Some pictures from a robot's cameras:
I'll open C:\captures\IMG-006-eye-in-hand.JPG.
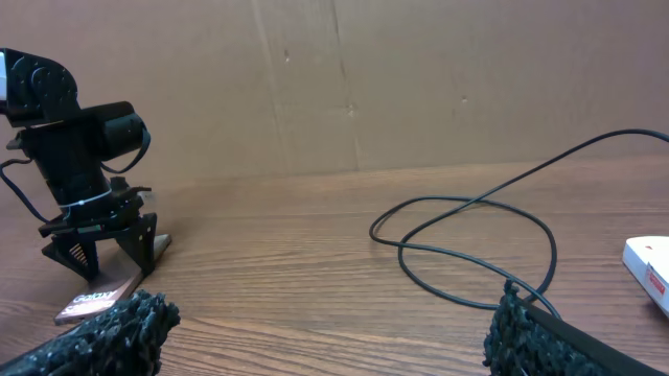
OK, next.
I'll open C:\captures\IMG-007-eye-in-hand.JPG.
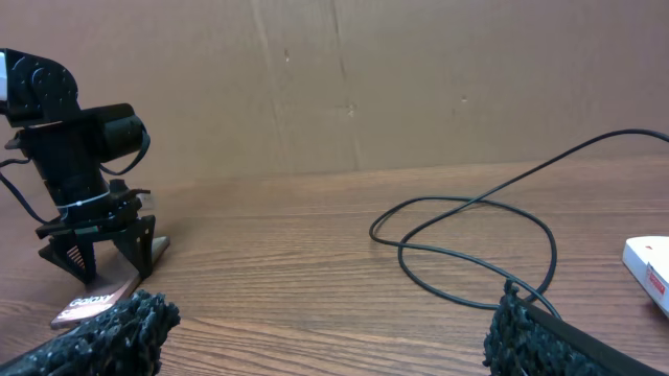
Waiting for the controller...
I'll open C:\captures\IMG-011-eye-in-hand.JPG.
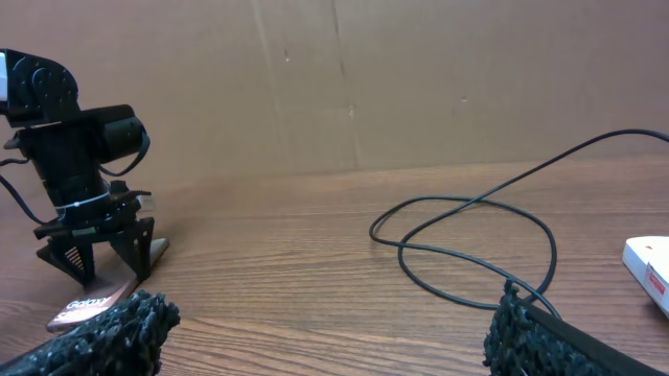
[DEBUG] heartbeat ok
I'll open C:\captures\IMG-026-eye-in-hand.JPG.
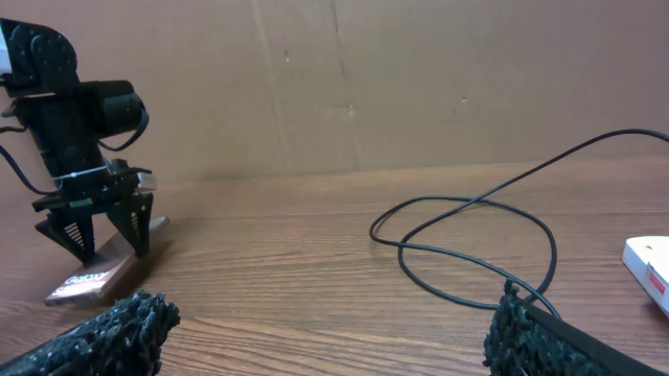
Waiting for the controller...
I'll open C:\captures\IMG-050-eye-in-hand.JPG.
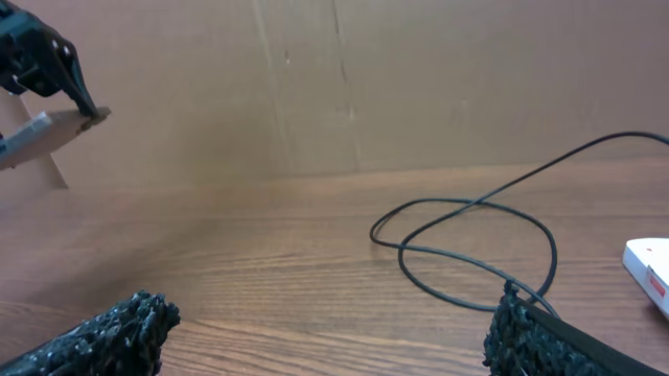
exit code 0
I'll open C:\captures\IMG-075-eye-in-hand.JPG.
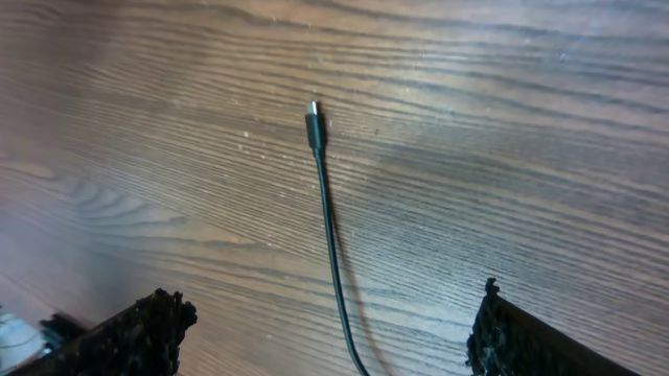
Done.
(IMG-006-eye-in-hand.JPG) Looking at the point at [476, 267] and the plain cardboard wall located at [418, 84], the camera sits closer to the point at [476, 267].
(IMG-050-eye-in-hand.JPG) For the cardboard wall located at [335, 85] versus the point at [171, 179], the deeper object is the point at [171, 179].
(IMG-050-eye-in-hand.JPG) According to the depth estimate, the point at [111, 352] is 72 mm from the camera.
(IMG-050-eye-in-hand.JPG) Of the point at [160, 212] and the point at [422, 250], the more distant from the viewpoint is the point at [160, 212].
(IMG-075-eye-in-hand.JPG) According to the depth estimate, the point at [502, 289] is 185 mm from the camera.
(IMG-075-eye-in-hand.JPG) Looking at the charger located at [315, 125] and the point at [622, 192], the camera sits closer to the point at [622, 192].
